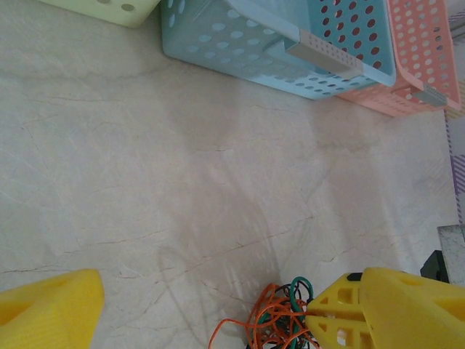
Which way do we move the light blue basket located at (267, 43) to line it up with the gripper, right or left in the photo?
Left.

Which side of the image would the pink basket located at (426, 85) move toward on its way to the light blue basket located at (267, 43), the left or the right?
Left.

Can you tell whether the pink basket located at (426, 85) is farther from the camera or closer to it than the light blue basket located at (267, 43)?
Farther.

